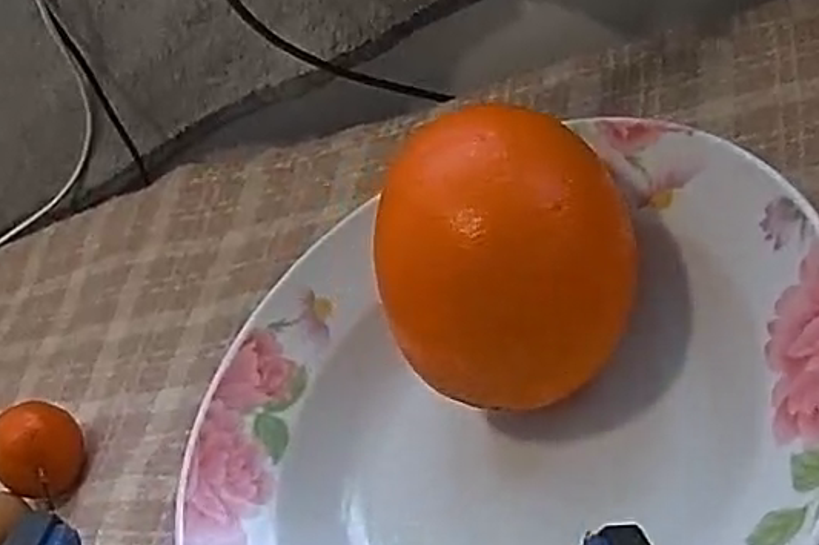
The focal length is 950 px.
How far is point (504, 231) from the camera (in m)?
0.207
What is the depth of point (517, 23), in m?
0.363
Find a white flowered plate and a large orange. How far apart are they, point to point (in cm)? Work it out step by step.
White flowered plate: at (378, 542), depth ≈ 24.2 cm
Large orange: at (507, 251), depth ≈ 20.6 cm
Gap in the image plane ≈ 7.9 cm
Depth gap = 24.2 - 20.6 = 3.6 cm
Straight-line distance = sqrt(gap in the image plane^2 + depth gap^2) = sqrt(7.9^2 + 3.6^2) = 8.7 cm
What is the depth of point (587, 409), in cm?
23.2
